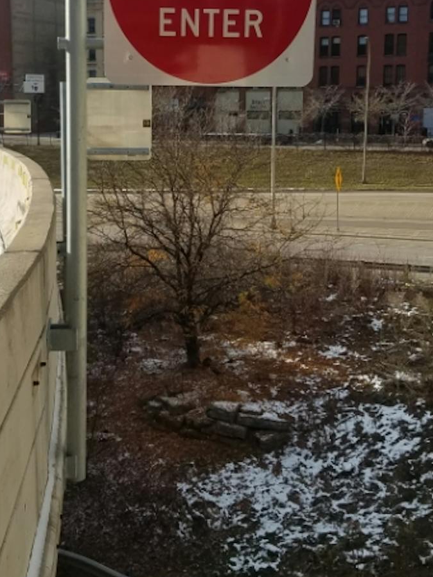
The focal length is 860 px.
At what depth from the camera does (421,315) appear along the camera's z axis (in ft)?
67.4

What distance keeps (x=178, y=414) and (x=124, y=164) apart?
8.96m

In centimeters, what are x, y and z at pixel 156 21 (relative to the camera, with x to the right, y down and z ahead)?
(-26, -114, 357)

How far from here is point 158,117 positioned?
25945 millimetres

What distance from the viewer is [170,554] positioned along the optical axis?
600 inches

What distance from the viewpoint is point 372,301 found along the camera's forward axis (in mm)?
21820

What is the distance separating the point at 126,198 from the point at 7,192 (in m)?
6.85

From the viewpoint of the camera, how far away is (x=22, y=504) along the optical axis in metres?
4.07

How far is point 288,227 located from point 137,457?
29.8ft

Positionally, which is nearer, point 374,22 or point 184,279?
point 184,279

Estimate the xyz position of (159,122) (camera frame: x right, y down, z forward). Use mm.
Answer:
(-1666, -4868, 24760)

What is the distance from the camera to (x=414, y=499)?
1568cm

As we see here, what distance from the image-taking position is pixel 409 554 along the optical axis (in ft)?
47.4

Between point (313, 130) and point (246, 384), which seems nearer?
point (246, 384)

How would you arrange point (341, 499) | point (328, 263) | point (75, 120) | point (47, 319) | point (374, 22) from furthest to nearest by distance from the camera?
point (374, 22) > point (328, 263) > point (341, 499) > point (47, 319) > point (75, 120)

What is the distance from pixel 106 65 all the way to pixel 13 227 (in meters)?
6.70

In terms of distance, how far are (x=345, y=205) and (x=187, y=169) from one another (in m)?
18.4

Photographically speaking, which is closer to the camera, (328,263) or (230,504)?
(230,504)

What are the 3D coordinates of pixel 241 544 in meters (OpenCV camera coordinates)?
(0.42, 4.39, 15.25)

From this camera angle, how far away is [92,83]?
16.1 feet

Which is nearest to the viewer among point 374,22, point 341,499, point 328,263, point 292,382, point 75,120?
point 75,120

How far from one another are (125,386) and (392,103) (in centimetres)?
5107

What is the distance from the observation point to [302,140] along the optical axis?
58.3 metres
